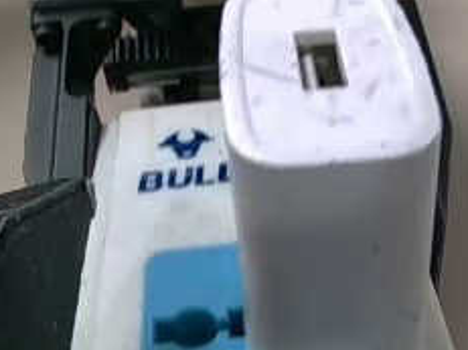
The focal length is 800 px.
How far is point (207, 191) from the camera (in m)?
0.156
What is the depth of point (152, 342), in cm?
12.4
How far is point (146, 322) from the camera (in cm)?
12.7
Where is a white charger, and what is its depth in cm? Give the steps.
Location: (327, 85)
Edge pixels: (236, 210), (434, 190)
Size in pixels = √((434 − 236)² + (210 − 190)²) = 199 px
True size ≈ 2.4 cm
Depth = focal length × true size / size in pixels = 800 × 2.4 / 199 = 9.6 cm
